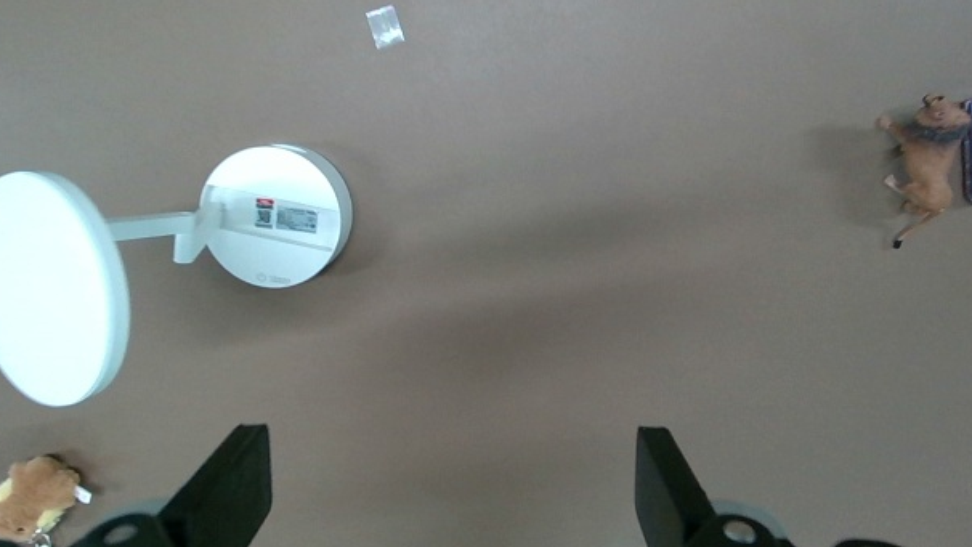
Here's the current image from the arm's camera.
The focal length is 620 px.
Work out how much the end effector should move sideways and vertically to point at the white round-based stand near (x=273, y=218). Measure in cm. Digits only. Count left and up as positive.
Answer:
(17, 2)
